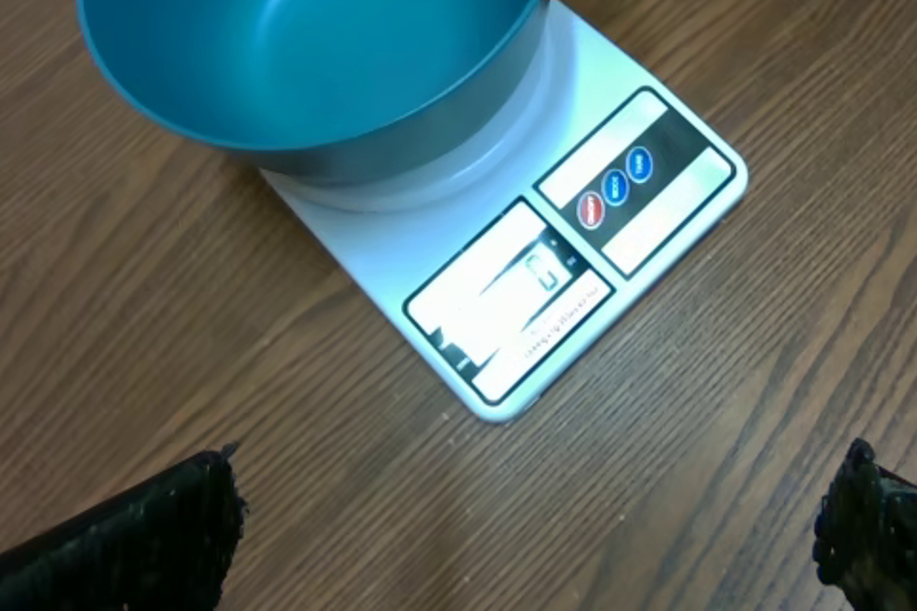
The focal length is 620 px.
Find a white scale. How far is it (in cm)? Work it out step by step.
Position in the image: (505, 248)
Opposite edges: (378, 307), (643, 70)
Span in the image = sqrt((643 - 378)^2 + (307 - 70)^2) = 356 px
Real span: about 15.1 cm
Depth = focal length * real span / span in the image = 620 * 15.1 / 356 = 26.3 cm
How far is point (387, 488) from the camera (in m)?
0.247
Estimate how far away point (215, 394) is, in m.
0.266
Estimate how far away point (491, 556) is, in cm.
23.7
